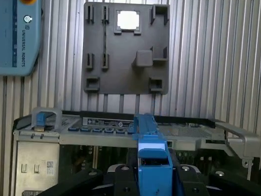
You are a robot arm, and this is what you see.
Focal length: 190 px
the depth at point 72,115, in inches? Somewhere near 18.3 in.
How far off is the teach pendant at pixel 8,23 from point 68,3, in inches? That's roughly 5.5 in.
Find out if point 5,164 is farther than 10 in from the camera yes
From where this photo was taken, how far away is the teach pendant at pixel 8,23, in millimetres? Close to 425 mm.
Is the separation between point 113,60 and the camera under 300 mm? no
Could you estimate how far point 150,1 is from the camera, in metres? Somewhere near 0.468 m.
